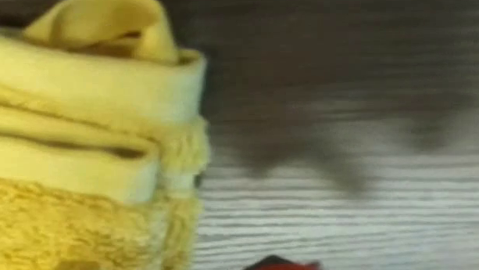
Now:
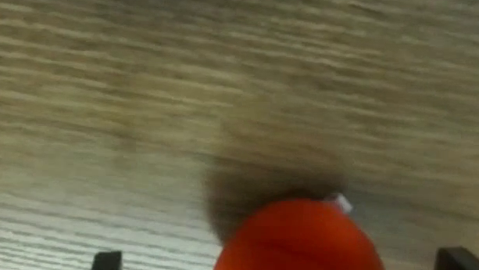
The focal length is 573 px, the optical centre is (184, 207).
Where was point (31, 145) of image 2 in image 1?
out of view
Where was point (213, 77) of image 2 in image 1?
out of view
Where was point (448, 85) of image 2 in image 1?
out of view
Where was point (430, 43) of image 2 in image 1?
out of view
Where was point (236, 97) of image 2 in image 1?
out of view
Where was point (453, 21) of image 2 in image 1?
out of view
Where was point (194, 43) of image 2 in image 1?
out of view
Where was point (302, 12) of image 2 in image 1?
out of view
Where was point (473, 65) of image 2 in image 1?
out of view
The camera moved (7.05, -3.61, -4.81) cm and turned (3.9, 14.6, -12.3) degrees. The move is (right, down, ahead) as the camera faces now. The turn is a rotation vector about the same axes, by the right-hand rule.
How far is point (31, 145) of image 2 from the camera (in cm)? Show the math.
In image 1: out of view, so can't triangulate
Depth by eye ≈ 16.4 cm
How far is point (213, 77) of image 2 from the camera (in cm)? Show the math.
In image 1: out of view, so can't triangulate
Depth by eye ≈ 15.2 cm
